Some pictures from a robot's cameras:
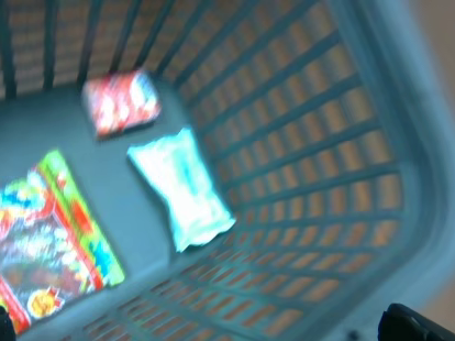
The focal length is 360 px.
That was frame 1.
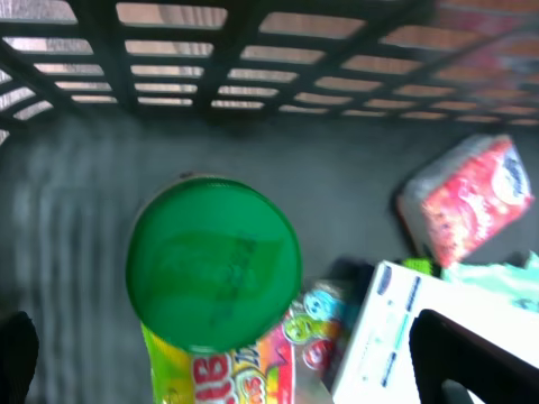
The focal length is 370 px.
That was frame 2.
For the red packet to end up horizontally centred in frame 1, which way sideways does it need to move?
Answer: right
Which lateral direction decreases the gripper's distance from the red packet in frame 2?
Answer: right
